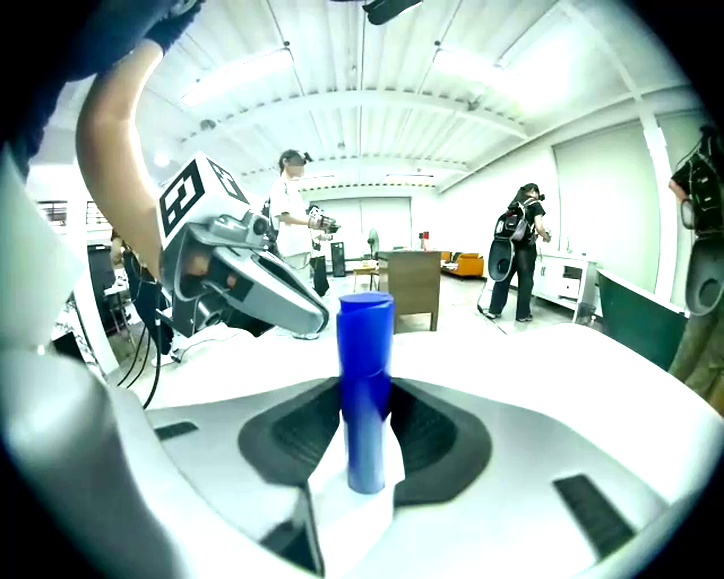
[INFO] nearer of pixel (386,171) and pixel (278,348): Pixel (278,348).
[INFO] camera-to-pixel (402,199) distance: 5.03m.
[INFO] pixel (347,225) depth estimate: 5.28m.
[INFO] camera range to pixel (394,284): 1.48m.
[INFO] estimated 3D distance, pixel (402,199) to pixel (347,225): 1.94m.
